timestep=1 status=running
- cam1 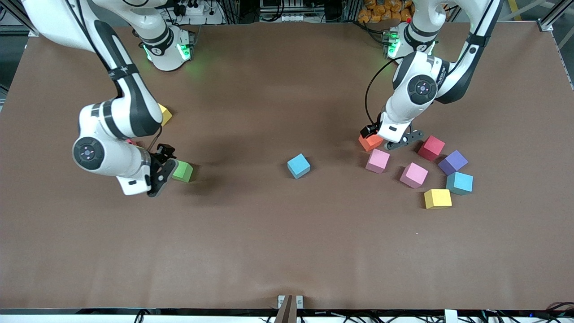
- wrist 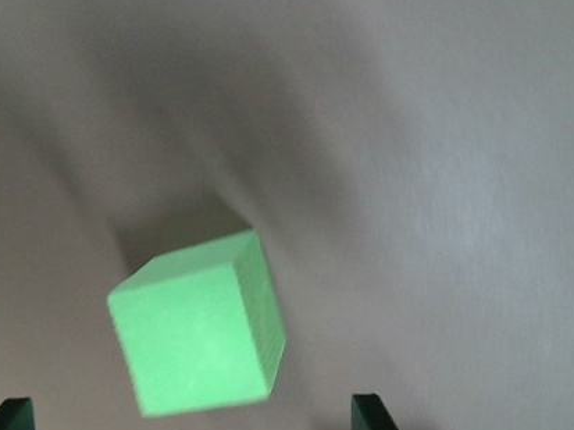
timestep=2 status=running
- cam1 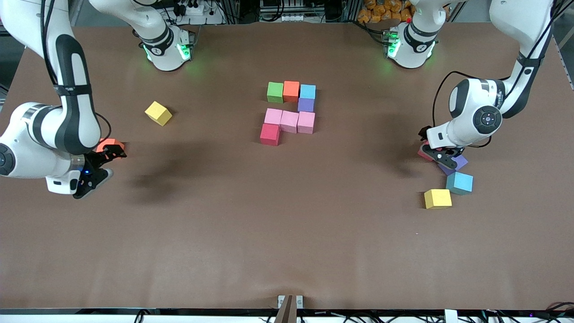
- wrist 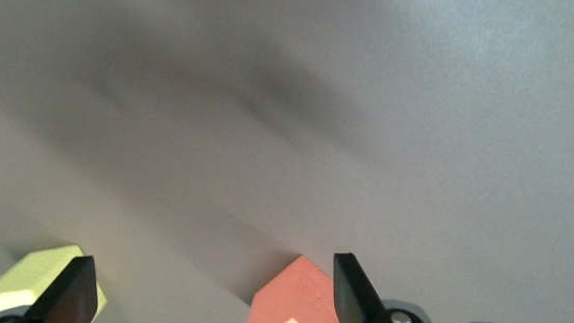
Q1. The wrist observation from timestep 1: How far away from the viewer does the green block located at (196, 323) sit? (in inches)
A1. About 8.8 inches

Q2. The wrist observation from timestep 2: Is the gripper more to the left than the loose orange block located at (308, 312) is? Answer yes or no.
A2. Yes

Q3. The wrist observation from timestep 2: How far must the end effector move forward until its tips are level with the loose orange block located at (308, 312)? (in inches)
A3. About 3.6 inches

